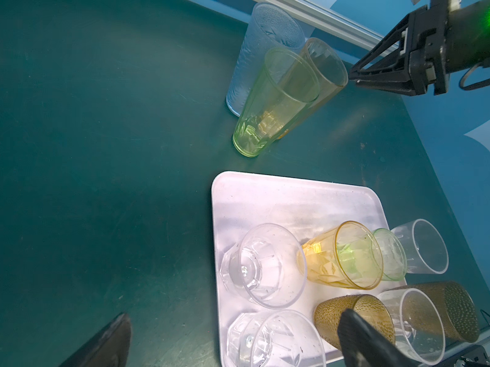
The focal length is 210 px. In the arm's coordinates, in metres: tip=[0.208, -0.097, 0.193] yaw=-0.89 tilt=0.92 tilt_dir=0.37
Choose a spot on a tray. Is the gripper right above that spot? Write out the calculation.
Tray: pixel (307, 205)
Spot straight below the gripper: (177, 304)
Offset right in the image ≈ 0.215 m
Offset up in the image ≈ 0.145 m
Image right, in the arm's axes = (cos(yaw), sin(yaw)) = (cos(-0.89), sin(-0.89)) = (0.629, -0.777)
Image up, in the arm's axes = (-sin(yaw), cos(yaw)) = (0.777, 0.629)
Move = offset right × image right + offset up × image up = 0.215 × (0.629, -0.777) + 0.145 × (0.777, 0.629) = (0.248, -0.076) m
New position = tip + move = (0.208, -0.097) + (0.248, -0.076) = (0.456, -0.173) m
Length of the move = √(0.248² + (-0.076)²) = 0.259 m
Lined up (within 0.02 m)? 0.259 ≥ 0.02, so no
